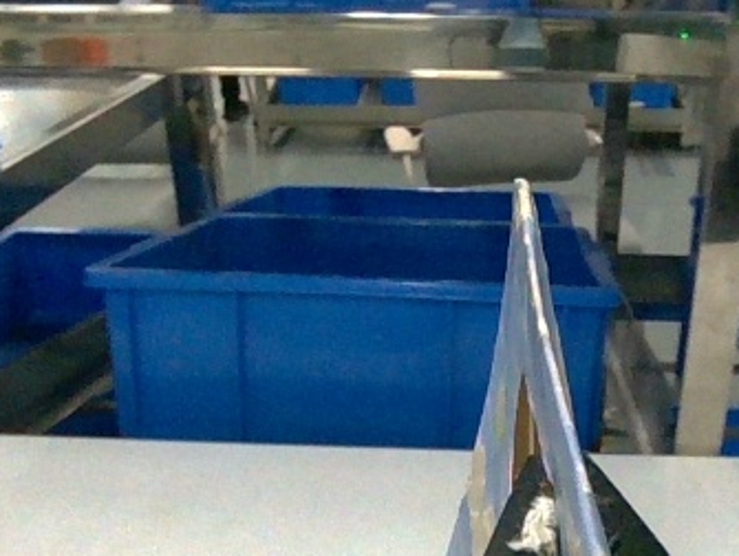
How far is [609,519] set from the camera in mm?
80

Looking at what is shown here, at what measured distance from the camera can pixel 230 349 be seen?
821 mm

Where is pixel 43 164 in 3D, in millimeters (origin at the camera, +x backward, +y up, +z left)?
(-1064, 129, 367)

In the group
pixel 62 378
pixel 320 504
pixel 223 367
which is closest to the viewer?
pixel 320 504

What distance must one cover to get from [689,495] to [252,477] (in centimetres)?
34.4

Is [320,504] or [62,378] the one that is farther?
[62,378]

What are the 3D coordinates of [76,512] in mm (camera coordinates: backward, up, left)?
(-699, -178, 219)

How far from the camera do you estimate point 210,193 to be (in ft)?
4.787

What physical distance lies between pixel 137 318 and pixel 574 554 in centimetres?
78.2

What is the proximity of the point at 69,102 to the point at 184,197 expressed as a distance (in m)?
0.272

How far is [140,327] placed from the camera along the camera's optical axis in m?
0.831

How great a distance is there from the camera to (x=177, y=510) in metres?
0.694

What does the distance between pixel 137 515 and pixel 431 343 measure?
277 mm

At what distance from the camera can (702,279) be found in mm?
655

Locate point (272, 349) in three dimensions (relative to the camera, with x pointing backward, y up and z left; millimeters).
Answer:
(-815, -65, 84)

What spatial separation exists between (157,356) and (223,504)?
7.47 inches

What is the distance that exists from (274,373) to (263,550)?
20.6 cm

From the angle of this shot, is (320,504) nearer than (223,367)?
Yes

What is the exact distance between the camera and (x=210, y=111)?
4.569 feet

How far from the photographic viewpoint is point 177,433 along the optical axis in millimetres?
853

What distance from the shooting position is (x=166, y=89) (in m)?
1.370

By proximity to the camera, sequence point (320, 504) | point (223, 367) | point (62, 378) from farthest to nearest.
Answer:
point (62, 378)
point (223, 367)
point (320, 504)
